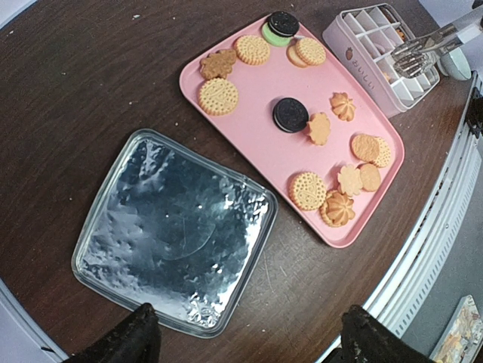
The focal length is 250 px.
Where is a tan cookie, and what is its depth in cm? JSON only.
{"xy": [219, 94], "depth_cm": 28.2}
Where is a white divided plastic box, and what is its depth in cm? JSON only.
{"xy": [363, 37], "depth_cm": 32.2}
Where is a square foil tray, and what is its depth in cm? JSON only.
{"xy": [178, 224], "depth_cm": 26.6}
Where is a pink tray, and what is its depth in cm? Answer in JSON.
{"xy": [281, 154], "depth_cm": 30.5}
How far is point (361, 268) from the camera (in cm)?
32.5
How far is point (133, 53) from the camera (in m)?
0.272
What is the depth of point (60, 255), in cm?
22.6
